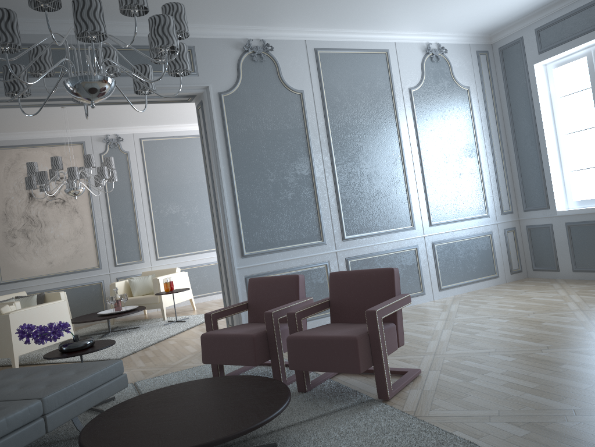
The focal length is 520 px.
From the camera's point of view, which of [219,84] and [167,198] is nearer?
[219,84]

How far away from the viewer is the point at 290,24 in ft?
15.2

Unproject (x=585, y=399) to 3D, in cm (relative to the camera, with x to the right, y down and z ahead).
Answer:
(128, 82, 228)

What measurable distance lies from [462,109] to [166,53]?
4.09 m

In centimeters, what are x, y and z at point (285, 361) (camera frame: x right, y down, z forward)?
(-8, 101, 355)

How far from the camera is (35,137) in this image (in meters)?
7.12

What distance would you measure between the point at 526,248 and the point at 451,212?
1079mm

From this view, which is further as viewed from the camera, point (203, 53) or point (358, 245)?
point (358, 245)

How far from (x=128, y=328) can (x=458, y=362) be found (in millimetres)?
4315

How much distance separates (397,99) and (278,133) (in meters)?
1.39

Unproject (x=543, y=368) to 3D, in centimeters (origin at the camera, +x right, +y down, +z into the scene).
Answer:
(131, 82, 275)

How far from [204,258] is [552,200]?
4922mm

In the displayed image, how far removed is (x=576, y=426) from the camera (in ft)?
6.69

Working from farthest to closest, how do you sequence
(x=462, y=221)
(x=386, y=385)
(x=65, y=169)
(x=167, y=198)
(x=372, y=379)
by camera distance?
(x=167, y=198)
(x=65, y=169)
(x=462, y=221)
(x=372, y=379)
(x=386, y=385)

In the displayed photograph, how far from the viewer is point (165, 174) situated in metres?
7.83

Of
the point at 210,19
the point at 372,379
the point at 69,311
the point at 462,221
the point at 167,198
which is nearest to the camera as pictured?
the point at 372,379

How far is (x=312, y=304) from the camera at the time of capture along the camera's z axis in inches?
121

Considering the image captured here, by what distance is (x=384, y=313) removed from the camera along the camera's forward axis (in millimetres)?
2683

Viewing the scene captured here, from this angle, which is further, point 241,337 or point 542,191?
point 542,191

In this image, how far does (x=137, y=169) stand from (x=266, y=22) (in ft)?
12.9

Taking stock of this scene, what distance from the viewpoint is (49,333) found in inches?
120

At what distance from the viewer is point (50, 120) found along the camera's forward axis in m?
6.64

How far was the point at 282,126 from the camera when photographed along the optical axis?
4680 millimetres
